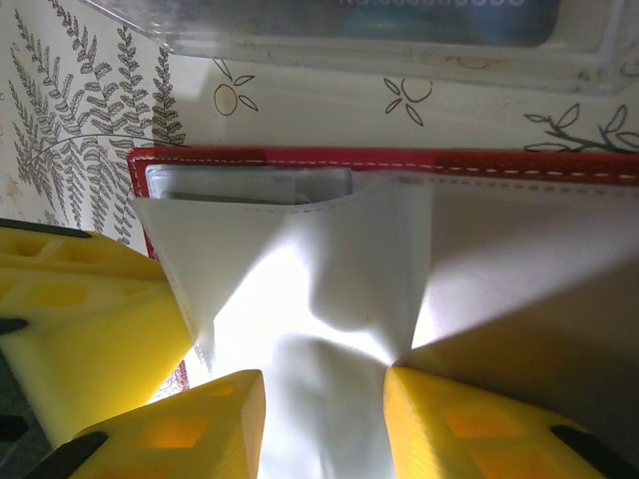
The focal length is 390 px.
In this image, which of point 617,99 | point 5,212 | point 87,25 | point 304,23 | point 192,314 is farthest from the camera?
point 5,212

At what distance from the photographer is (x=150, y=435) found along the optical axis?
0.211ft

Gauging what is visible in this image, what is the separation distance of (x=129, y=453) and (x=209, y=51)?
0.295 feet

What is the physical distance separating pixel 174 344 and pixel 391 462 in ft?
0.220

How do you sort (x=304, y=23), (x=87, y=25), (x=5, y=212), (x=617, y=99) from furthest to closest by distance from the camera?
1. (x=5, y=212)
2. (x=87, y=25)
3. (x=304, y=23)
4. (x=617, y=99)

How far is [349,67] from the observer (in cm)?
7.8

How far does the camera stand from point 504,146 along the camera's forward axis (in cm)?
6.5

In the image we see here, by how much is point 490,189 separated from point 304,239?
0.042 m

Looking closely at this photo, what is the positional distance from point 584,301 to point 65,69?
178 millimetres

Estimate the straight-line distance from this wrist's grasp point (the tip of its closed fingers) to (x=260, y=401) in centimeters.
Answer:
1.6

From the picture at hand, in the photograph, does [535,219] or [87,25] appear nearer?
[535,219]

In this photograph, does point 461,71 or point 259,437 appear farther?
point 259,437

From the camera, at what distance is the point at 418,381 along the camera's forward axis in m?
0.081

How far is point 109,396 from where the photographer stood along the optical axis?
0.258 feet

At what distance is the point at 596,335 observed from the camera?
0.216 feet

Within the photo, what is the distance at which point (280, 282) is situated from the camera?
0.101 meters

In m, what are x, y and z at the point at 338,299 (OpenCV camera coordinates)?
(0.004, 0.014, 0.093)

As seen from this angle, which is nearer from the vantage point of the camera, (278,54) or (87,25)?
(278,54)

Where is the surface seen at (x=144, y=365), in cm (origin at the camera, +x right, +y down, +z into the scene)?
(-4.0, 2.8, 8.6)

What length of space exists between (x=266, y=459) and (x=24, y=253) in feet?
0.333

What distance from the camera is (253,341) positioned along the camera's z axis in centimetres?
11.7

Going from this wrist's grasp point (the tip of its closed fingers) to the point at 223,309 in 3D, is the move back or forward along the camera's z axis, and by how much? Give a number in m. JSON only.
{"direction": "forward", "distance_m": 0.024}

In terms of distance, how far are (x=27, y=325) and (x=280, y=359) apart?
64mm

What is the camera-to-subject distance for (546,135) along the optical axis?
6.1 centimetres

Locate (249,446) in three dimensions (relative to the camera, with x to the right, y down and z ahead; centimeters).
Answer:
(-1.4, 4.1, 7.6)

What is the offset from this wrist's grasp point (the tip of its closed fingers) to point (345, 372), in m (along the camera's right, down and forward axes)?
(0.005, -0.001, 0.009)

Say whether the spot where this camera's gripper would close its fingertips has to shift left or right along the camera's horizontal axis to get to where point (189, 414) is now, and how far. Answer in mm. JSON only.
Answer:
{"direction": "left", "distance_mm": 25}
